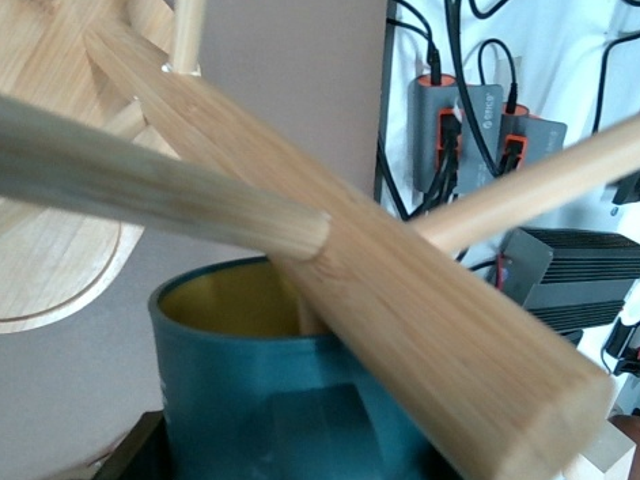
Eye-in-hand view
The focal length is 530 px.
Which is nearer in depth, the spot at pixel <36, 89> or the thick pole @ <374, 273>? It's the thick pole @ <374, 273>.
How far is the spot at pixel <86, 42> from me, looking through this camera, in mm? 266 millimeters or so.
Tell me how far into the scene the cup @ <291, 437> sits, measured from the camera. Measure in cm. Approximately 10.0 centimeters.
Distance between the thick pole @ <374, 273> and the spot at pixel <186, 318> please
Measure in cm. Just about 8.0 centimeters.
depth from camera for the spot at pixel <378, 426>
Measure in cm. Around 11.2 centimeters.
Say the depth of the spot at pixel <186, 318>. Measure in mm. Roughly 150 millimeters.
